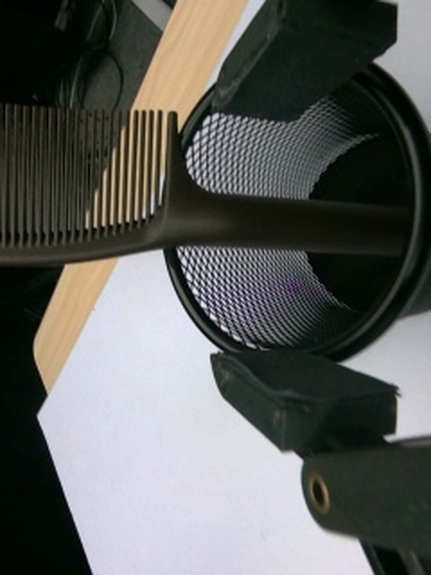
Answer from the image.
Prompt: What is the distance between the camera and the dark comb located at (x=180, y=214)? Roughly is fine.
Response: 9 cm

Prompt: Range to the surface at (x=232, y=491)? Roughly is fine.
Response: 27 cm

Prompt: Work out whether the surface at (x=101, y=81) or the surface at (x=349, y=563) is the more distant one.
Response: the surface at (x=101, y=81)

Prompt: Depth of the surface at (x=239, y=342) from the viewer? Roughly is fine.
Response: 12 cm

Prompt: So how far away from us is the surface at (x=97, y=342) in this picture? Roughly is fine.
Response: 37 cm

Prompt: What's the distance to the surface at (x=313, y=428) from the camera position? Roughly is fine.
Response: 6 cm

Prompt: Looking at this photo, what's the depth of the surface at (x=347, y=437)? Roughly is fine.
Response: 6 cm

